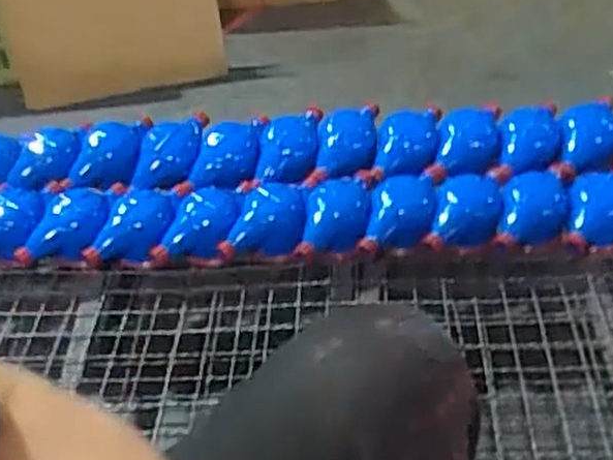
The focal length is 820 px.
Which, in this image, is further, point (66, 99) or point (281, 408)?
point (66, 99)

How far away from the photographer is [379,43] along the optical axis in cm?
159.2

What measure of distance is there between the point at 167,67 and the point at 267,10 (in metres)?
0.40

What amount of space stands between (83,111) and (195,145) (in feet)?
1.88

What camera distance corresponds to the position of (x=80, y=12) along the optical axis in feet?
5.30

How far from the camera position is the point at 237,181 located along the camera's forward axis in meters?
1.14

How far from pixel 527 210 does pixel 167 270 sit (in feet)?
1.51

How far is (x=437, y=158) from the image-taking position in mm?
1080

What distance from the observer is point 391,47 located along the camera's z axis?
5.161ft

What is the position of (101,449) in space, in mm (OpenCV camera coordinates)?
(-90, 96, 372)

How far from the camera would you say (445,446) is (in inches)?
18.27

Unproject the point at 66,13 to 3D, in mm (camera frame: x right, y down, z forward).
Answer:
(-479, -433, 1617)

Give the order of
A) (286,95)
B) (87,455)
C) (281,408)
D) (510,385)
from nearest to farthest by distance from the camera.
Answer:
1. (87,455)
2. (281,408)
3. (510,385)
4. (286,95)

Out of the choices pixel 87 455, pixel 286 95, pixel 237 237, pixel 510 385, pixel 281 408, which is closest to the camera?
pixel 87 455

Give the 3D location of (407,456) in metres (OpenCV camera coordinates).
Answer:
(0.054, 0.120, 0.446)

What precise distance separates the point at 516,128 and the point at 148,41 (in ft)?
2.69

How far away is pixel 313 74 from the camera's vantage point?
1.58 metres

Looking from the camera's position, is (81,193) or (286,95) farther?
(286,95)

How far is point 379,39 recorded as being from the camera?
161.4 centimetres

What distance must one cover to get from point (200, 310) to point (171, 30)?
74.1 cm

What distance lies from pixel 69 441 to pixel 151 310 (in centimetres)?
65.7

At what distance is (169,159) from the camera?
3.762 ft

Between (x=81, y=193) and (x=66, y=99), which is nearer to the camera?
(x=81, y=193)
